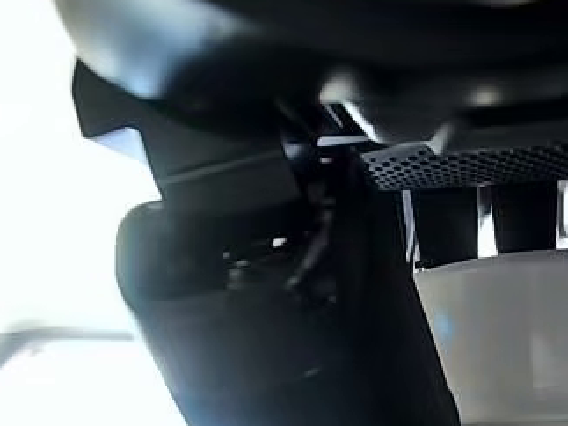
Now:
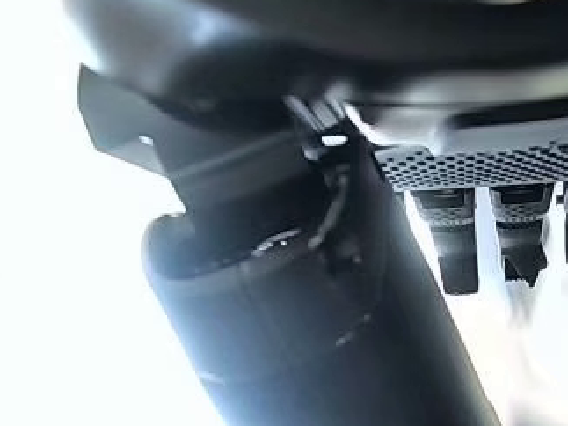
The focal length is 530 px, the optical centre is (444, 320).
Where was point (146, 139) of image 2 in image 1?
on the gripper
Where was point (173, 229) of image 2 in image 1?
on the gripper
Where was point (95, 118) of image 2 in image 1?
on the gripper
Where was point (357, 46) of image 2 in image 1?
on the gripper
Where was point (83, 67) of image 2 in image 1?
on the gripper
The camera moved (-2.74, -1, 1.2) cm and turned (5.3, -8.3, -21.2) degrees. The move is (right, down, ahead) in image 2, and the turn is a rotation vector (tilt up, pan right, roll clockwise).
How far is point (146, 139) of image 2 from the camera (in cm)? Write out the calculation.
Match in image 1: it moves with the camera, so can't triangulate
Depth ≈ 5.5 cm
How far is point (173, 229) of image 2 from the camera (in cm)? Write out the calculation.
Match in image 1: it moves with the camera, so can't triangulate
Depth ≈ 6.1 cm
